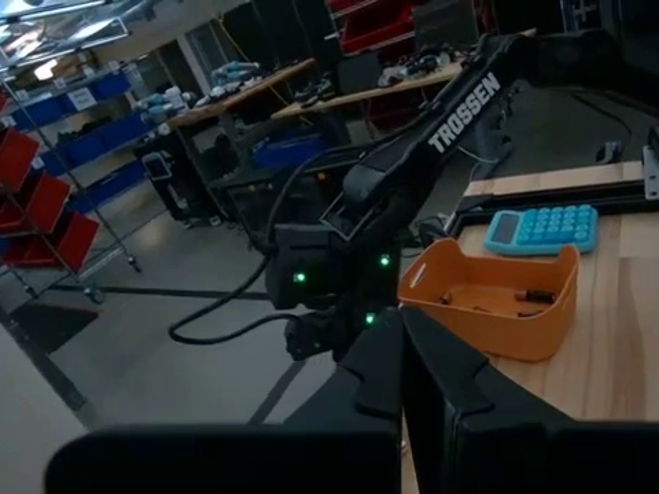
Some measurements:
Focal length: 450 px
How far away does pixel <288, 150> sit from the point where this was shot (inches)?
I'd say 124.5 in.
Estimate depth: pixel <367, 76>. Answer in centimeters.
It's roughly 279.3 cm from the lens.
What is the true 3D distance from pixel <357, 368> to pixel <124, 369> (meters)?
I'd say 2.795 m.
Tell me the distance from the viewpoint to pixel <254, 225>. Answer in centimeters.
Close to 320.4 cm.
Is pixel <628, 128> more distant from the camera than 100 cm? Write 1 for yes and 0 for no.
1
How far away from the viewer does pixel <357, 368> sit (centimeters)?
7.3 cm.
